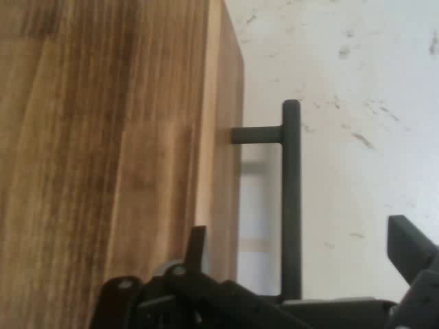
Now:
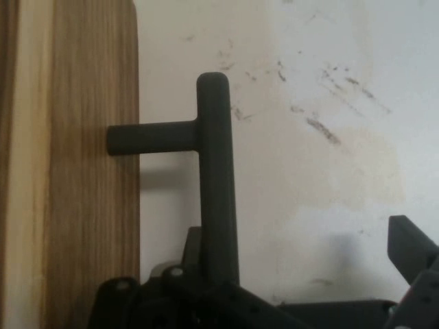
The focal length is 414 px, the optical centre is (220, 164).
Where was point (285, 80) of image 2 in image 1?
[339, 108]
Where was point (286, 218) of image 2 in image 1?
[336, 195]
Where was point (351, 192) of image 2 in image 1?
[381, 181]
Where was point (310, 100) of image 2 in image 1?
[355, 121]
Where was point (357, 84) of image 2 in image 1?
[388, 111]
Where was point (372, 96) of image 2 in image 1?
[398, 120]
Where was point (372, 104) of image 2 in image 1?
[398, 124]
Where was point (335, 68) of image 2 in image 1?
[373, 101]
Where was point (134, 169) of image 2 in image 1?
[239, 159]
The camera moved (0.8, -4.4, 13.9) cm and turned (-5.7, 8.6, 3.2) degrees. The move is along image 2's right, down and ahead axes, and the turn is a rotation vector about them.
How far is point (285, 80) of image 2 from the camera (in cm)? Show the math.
Same point in image 1: (339, 108)
Lens distortion: small
With the camera's turn undone = (339, 108) rotated by (5.7, -8.6, -3.2) degrees = (271, 63)
Parallax in y = 63 − 80 = -17 px
Pixels from centre = 63 − 164 = -101 px
Depth = (focal length × move down − pixels from centre × move ahead) / parallax = (414 × (-4.4) − (-101) × 13.9) / (-17) = (-1821.6 − (-1403.9)) / (-17) = -417.7 / (-17) = 24.6 cm
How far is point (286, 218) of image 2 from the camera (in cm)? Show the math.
Same point in image 1: (336, 195)
Lens distortion: small
With the camera's turn undone = (336, 195) rotated by (5.7, -8.6, -3.2) degrees = (271, 149)
Parallax in y = 149 − 218 = -69 px
Pixels from centre = 149 − 164 = -15 px
Depth = (focal length × move down − pixels from centre × move ahead) / parallax = (414 × (-4.4) − (-15) × 13.9) / (-69) = (-1821.6 − (-208.5)) / (-69) = -1613.1 / (-69) = 23.4 cm
